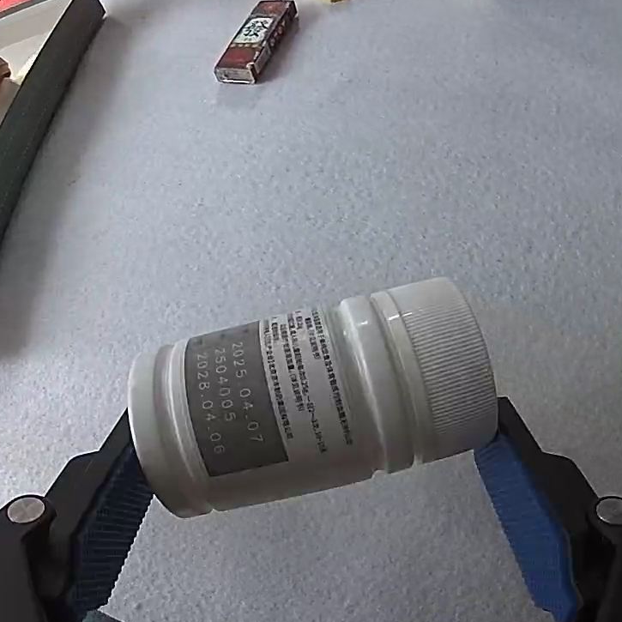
The real-world width of the white bottle at 304,401 is close to 3.6 cm.
